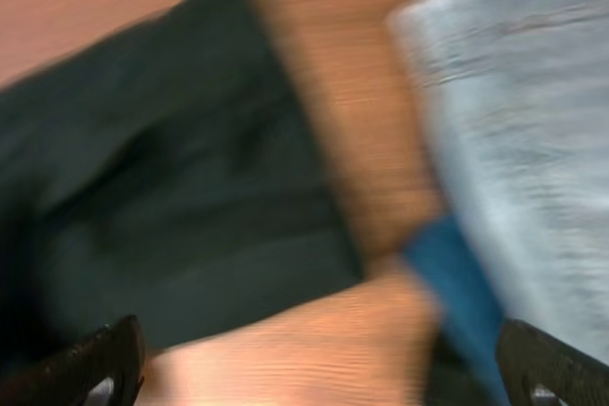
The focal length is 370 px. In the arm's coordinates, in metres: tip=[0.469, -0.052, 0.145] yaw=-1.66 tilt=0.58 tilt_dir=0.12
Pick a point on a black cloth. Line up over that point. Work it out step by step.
Black cloth: at (153, 213)
Spot straight below the gripper: (359, 284)
Error right in the picture ≈ -0.155 m
Error up in the picture ≈ 0.048 m
Picture right, in the arm's axes = (cos(yaw), sin(yaw)) = (cos(-1.66), sin(-1.66)) = (-0.089, -0.996)
Picture up, in the arm's axes = (-sin(yaw), cos(yaw)) = (0.996, -0.089)
Move = error right × picture right + error up × picture up = -0.155 × (-0.089, -0.996) + 0.048 × (0.996, -0.089) = (0.062, 0.150) m
Goal = tip + move = (0.469, -0.052) + (0.062, 0.150) = (0.531, 0.098) m
Length of the move = √(0.062² + 0.150²) = 0.162 m
Lined up before the move (within 0.02 m)? 0.162 ≥ 0.02, so no
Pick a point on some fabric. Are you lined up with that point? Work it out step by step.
Fabric: at (556, 75)
Spot straight below the gripper: (359, 284)
Error right in the picture ≈ 0.111 m
Error up in the picture ≈ 0.116 m
Picture right, in the arm's axes = (cos(yaw), sin(yaw)) = (cos(-1.66), sin(-1.66)) = (-0.089, -0.996)
Picture up, in the arm's axes = (-sin(yaw), cos(yaw)) = (0.996, -0.089)
Move = error right × picture right + error up × picture up = 0.111 × (-0.089, -0.996) + 0.116 × (0.996, -0.089) = (0.106, -0.121) m
Goal = tip + move = (0.469, -0.052) + (0.106, -0.121) = (0.575, -0.173) m
Length of the move = √(0.106² + (-0.121)²) = 0.161 m
Lined up (within 0.02 m)? 0.161 ≥ 0.02, so no
